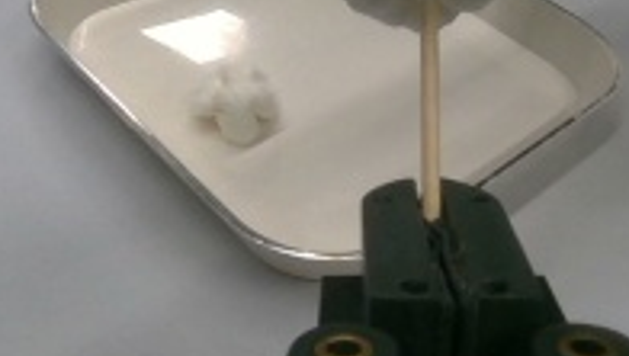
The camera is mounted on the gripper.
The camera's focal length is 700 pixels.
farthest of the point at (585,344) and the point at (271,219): The point at (271,219)
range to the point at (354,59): 24 cm
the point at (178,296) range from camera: 17 cm
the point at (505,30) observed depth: 26 cm
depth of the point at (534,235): 19 cm
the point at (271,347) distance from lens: 16 cm
